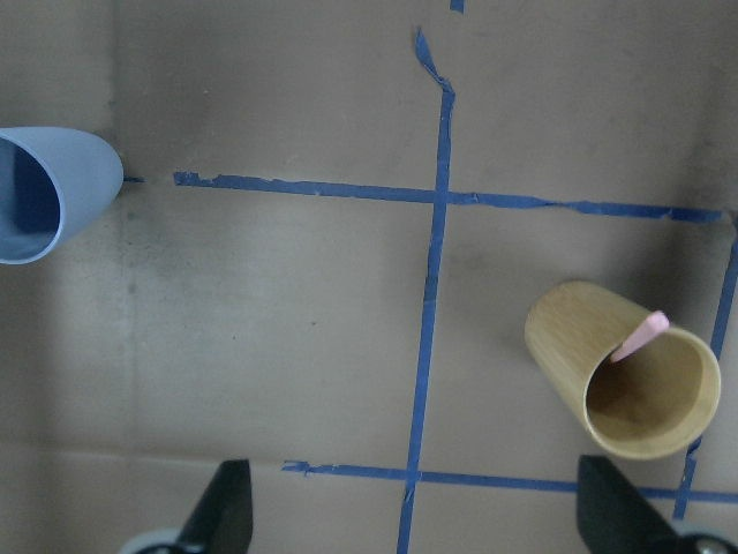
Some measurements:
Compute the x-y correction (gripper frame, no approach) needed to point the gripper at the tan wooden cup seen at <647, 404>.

right by 17.4 cm, then down by 4.6 cm

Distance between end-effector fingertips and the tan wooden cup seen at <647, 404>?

approximately 26.6 cm

